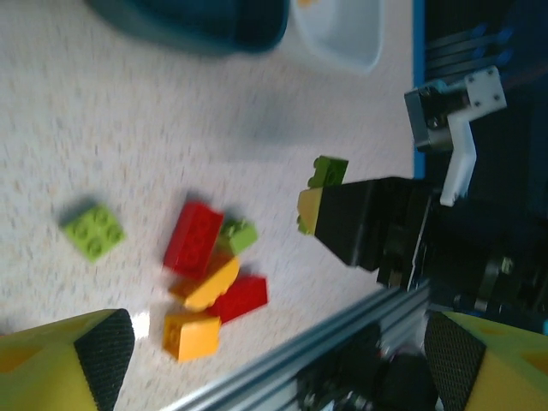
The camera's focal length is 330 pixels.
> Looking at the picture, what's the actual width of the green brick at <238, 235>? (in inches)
Roughly 1.3 in.
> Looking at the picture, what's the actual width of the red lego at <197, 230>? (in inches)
Roughly 1.5 in.
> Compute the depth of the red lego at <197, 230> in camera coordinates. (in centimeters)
About 29.6 cm from the camera.
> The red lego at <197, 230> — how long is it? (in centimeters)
It's 6.3 cm long.
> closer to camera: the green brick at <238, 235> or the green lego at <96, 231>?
It's the green lego.
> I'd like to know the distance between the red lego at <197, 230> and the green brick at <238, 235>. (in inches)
Approximately 1.6 in.
